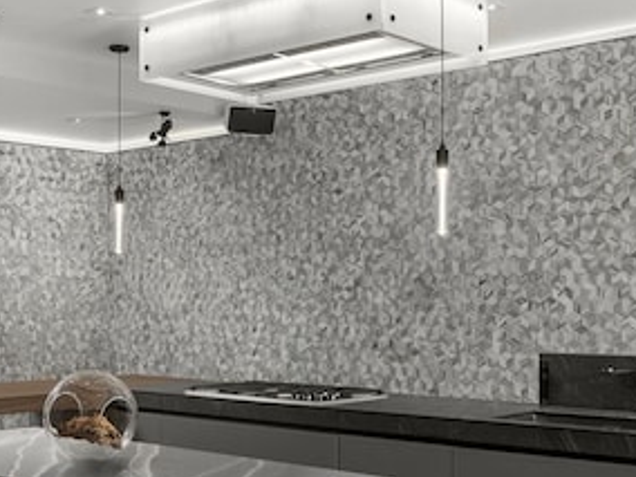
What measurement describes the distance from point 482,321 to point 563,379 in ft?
3.37

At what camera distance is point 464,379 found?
18.9 feet

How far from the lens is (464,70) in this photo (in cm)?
589

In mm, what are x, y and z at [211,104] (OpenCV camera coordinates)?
(-717, -896, 6843)

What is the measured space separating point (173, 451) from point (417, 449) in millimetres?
1158

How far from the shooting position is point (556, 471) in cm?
373

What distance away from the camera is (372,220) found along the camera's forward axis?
20.6 feet

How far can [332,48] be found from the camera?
4363mm

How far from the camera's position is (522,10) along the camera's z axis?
501cm

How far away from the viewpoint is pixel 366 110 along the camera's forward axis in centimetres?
636

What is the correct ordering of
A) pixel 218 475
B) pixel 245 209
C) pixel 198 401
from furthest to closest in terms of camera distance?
pixel 245 209 → pixel 198 401 → pixel 218 475

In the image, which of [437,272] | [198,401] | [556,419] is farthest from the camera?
[437,272]

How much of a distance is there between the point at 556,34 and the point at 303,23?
1.76 meters

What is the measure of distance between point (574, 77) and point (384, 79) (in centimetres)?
123

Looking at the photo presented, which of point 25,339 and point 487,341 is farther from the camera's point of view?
point 25,339

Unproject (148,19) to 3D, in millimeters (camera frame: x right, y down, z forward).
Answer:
(-820, -1057, 4944)

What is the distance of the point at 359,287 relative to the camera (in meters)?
6.31

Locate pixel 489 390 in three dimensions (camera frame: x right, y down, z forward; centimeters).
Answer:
(95, 85, 565)

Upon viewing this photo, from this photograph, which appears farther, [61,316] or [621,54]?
[61,316]

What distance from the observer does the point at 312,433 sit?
14.6 feet

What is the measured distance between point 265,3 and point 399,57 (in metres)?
0.63

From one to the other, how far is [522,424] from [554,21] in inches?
90.5

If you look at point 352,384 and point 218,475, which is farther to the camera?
point 352,384
